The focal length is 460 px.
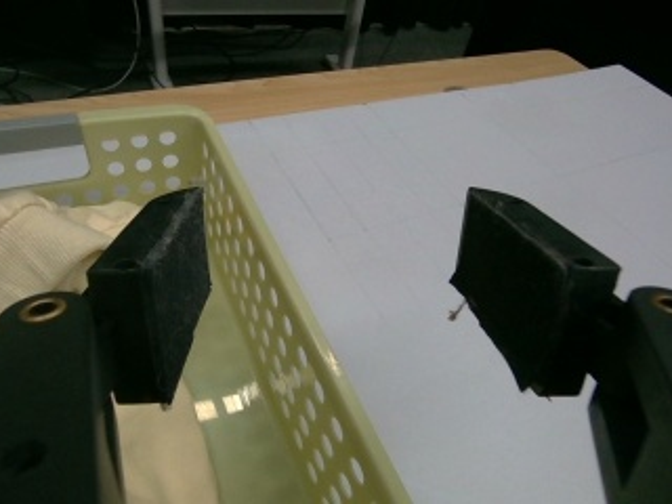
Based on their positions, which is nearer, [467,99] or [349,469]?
[349,469]

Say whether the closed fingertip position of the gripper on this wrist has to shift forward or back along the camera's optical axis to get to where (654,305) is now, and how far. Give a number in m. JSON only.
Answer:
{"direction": "back", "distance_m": 0.033}

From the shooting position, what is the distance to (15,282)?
6.57 inches

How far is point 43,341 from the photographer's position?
6.5cm

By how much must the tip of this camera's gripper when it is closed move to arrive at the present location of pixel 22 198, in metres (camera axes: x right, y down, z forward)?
(-0.123, -0.017, 0.066)

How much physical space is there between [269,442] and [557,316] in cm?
17.4

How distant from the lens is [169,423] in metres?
0.217

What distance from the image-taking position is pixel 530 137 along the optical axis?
1.503ft

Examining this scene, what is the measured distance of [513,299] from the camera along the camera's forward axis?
93 millimetres

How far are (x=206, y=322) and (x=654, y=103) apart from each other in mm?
592

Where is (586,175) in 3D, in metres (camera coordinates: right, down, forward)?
(0.230, -0.071, 0.430)

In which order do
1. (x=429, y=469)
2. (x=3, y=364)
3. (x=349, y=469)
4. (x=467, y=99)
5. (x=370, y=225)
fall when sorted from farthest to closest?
1. (x=467, y=99)
2. (x=370, y=225)
3. (x=429, y=469)
4. (x=349, y=469)
5. (x=3, y=364)

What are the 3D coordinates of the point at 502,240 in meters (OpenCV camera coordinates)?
(0.034, -0.002, 0.096)

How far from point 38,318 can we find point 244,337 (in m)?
0.186

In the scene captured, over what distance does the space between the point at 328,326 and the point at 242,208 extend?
3.71 inches

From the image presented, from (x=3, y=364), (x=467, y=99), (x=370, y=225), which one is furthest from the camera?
(x=467, y=99)

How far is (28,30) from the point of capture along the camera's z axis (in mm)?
1551

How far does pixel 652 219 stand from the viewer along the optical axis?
40.2 cm

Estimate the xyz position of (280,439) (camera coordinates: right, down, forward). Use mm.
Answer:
(-27, 91, 219)

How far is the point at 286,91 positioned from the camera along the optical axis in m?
0.458

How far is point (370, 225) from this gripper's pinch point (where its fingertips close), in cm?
23.3

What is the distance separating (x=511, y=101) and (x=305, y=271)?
0.339 metres

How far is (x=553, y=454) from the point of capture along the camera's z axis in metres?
0.243

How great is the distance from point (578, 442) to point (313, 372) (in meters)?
0.169

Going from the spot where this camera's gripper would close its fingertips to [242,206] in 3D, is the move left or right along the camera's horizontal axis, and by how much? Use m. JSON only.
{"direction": "left", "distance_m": 0.044}

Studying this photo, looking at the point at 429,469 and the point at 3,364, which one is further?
the point at 429,469

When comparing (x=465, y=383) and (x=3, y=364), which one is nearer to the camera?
(x=3, y=364)
